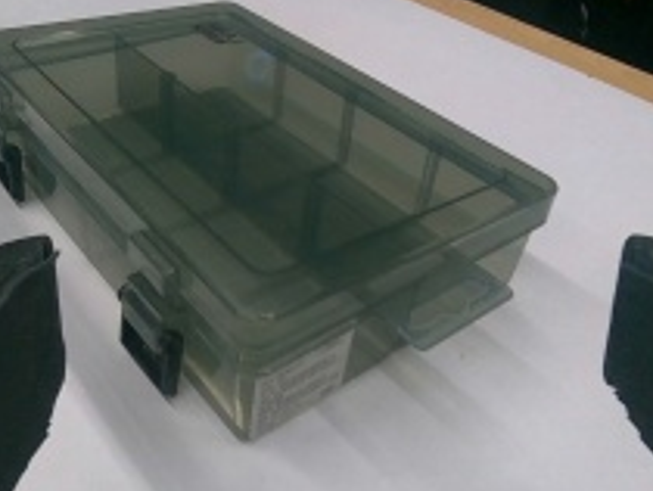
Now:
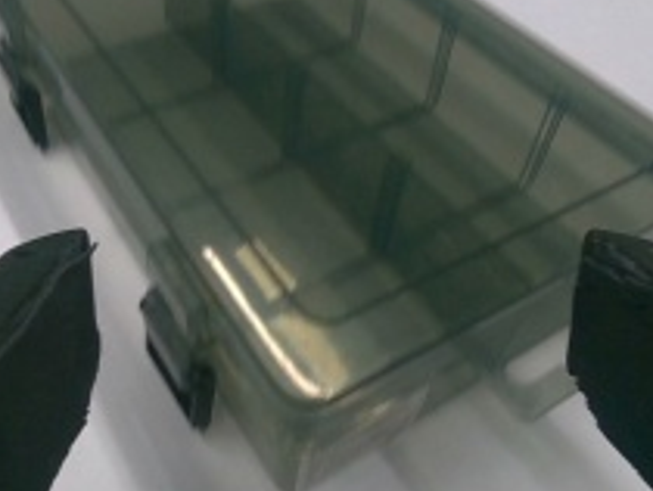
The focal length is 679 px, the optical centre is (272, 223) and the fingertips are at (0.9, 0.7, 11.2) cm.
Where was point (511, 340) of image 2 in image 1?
[409, 300]
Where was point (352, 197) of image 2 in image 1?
[283, 229]
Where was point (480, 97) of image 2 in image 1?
[378, 153]
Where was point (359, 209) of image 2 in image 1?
[288, 237]
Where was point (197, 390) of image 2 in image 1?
[168, 353]
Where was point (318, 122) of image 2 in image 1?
[254, 176]
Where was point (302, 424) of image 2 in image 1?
[257, 346]
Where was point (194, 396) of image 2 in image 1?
[165, 360]
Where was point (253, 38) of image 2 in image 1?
[196, 117]
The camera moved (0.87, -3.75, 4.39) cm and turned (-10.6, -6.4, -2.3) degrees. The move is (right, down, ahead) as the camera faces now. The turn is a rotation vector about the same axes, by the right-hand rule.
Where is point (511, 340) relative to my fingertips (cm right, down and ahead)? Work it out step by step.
In image 1: (409, 300)
Lens distortion: small
Without the rotation = (409, 300) rotated by (10.6, 6.4, 2.3) degrees = (489, 181)
Parallax in y = 181 − 340 = -159 px
Pixels from centre = 181 − 223 = -42 px
Depth = (focal length × move down − pixels from centre × move ahead) ÷ parallax = (679 × (-3.75) − (-42) × 4.39) ÷ (-159) = (-2546.25 − (-184.38)) ÷ (-159) = -2361.87 ÷ (-159) = 14.9 cm
Right of the camera = (x − centre x) × depth ÷ focal length = (511 − 272) × 14.9 ÷ 679 = 5.2 cm
Down from the camera = (y − centre y) × depth ÷ focal length = (340 − 223) × 14.9 ÷ 679 = 2.6 cm
Offset = (right, down, depth) − fingertips = (5.2, 2.6, 14.9) − (0.9, 0.7, 11.2) = (4.3, 1.9, 3.7) cm
Between the fingers? no
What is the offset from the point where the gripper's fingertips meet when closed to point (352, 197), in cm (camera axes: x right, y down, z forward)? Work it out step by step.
In image 1: (283, 229)
Lens distortion: small
Without the rotation = (283, 229) rotated by (10.6, 6.4, 2.3) degrees = (363, 104)
Parallax in y = 104 − 197 = -93 px
Pixels from centre = 104 − 223 = -119 px
Depth = (focal length × move down − pixels from centre × move ahead) ÷ parallax = (679 × (-3.75) − (-119) × 4.39) ÷ (-93) = (-2546.25 − (-522.41)) ÷ (-93) = -2023.84 ÷ (-93) = 21.8 cm
Right of the camera = (x − centre x) × depth ÷ focal length = (352 − 272) × 21.8 ÷ 679 = 2.6 cm
Down from the camera = (y − centre y) × depth ÷ focal length = (197 − 223) × 21.8 ÷ 679 = -0.8 cm
Offset = (right, down, depth) − fingertips = (2.6, -0.8, 21.8) − (0.9, 0.7, 11.2) = (1.7, -1.5, 10.6) cm
Between the fingers? no
